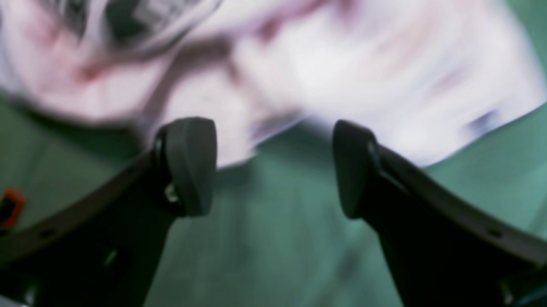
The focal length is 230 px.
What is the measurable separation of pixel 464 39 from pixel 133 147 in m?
0.277

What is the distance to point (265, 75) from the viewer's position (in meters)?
0.176

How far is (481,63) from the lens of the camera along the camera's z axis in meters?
0.190

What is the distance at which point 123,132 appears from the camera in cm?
17.6

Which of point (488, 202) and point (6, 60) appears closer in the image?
point (6, 60)

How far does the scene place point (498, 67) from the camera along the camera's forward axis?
0.626ft

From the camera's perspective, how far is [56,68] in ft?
0.541

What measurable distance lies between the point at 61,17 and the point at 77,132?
0.081m

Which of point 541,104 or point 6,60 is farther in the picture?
point 541,104

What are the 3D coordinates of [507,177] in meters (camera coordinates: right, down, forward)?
(0.196, 0.020, 0.194)

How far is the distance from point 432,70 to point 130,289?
232 millimetres

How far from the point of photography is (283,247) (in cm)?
18.9

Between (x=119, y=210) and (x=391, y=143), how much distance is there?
185mm

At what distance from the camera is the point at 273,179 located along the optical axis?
0.185 meters

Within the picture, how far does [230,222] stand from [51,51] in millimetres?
178

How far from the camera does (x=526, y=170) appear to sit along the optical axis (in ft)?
0.638

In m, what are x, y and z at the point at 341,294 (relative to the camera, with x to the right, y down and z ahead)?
(0.056, 0.116, 0.192)

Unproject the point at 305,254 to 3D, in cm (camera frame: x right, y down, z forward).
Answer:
(2.6, 8.2, 19.0)

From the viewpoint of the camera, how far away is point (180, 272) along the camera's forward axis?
18.6cm

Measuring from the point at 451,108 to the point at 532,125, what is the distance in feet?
0.246
